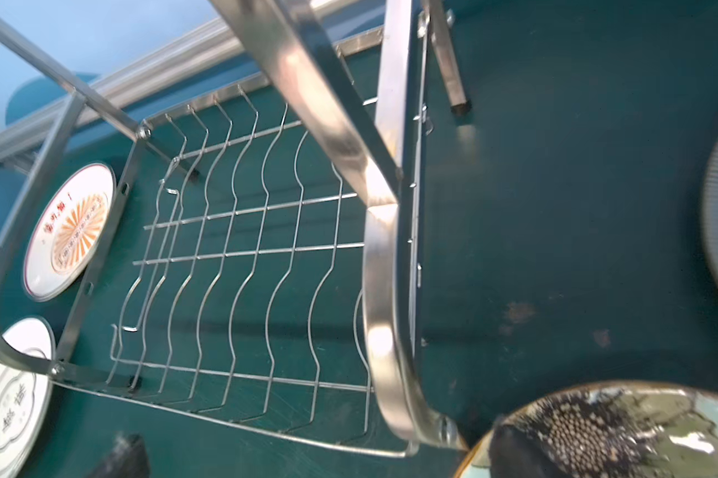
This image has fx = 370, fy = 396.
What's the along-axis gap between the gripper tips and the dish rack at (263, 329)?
Around 191 millimetres
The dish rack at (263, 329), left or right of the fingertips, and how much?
Left: 39 millimetres
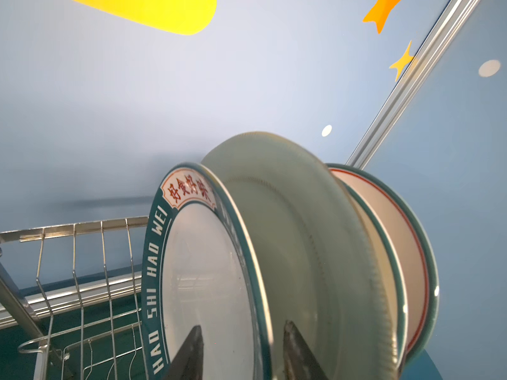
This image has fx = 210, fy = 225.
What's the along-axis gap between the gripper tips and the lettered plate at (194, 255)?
Around 65 millimetres
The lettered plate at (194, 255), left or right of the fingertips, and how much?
Left: 36 millimetres
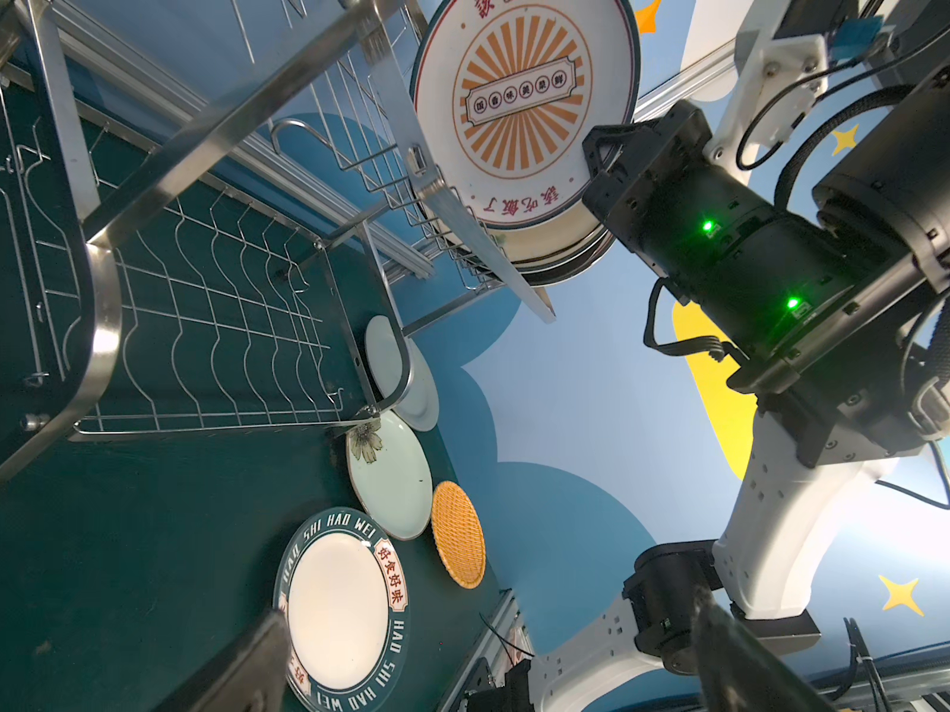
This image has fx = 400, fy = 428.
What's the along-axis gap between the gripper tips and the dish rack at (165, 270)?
Around 323 millimetres
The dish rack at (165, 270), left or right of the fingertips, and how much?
Left: 312 millimetres
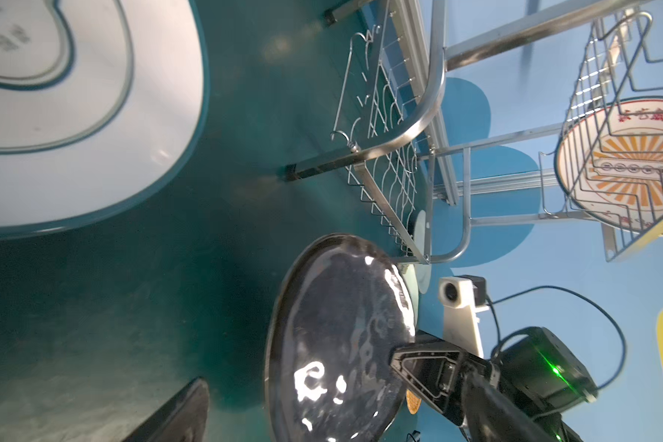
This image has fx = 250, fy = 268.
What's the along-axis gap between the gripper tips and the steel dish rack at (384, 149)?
Around 152 millimetres
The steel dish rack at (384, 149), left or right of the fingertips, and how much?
Right: 40 millimetres
